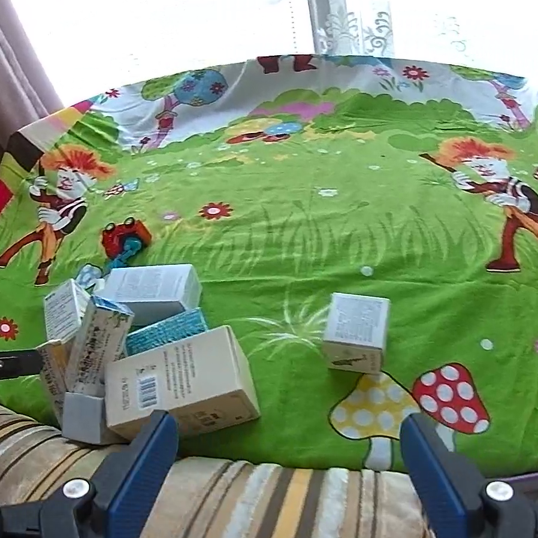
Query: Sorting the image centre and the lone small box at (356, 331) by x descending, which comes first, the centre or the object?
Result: The object.
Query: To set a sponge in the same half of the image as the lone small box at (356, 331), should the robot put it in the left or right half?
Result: Right.
